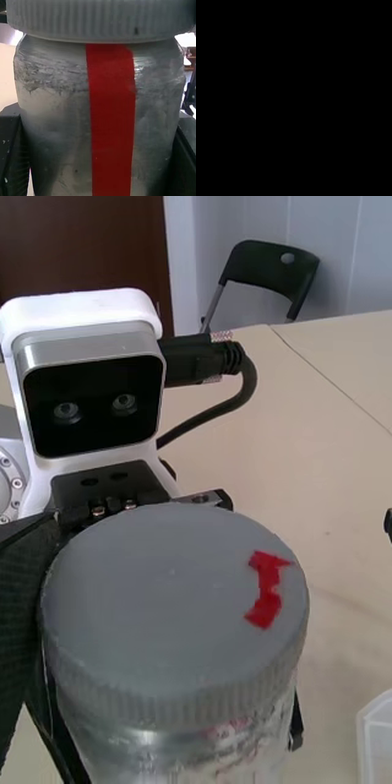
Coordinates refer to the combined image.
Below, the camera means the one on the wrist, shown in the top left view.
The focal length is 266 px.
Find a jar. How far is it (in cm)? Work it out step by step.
Pixel: (100, 152)
Edge pixels: (21, 117), (178, 117)
Size in the image = 178 − 21 = 157 px
True size ≈ 4.1 cm
Depth = focal length × true size ÷ size in the image = 266 × 4.1 ÷ 157 = 6.9 cm
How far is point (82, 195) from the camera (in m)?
0.07
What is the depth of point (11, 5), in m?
0.07
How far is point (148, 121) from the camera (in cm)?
6.3
